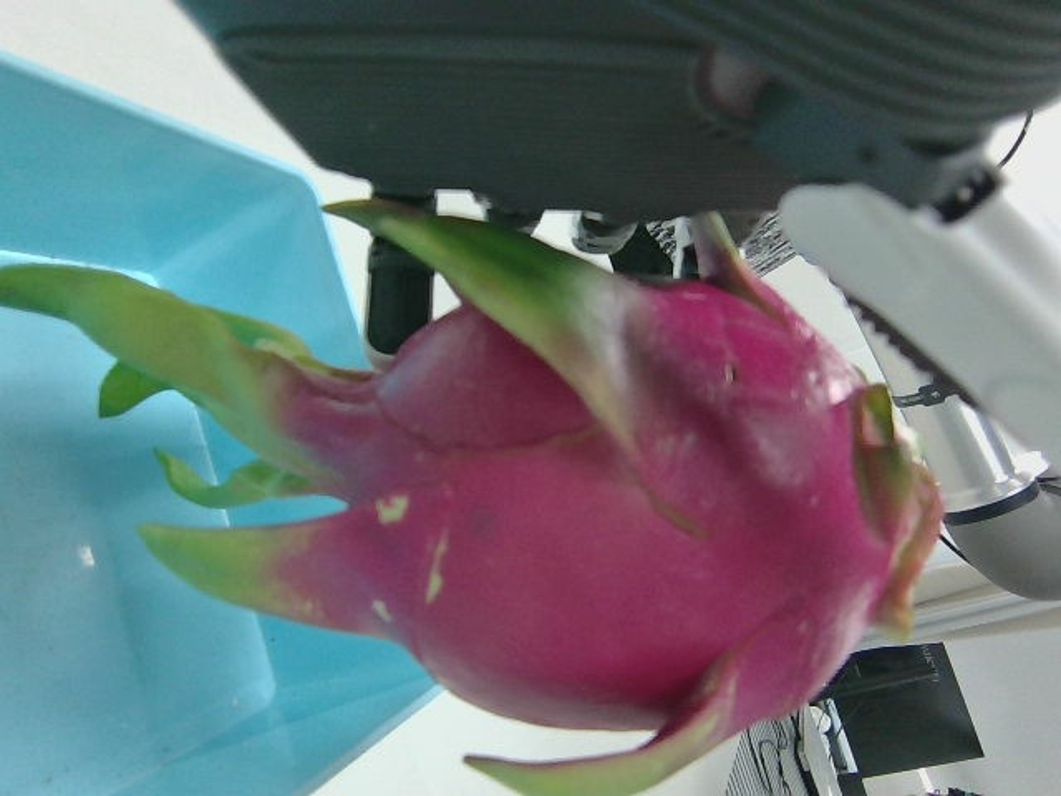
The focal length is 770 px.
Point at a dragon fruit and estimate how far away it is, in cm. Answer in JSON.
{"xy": [614, 531], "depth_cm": 10.6}
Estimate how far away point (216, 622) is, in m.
0.354
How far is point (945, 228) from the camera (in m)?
0.081
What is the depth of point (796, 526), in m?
0.106
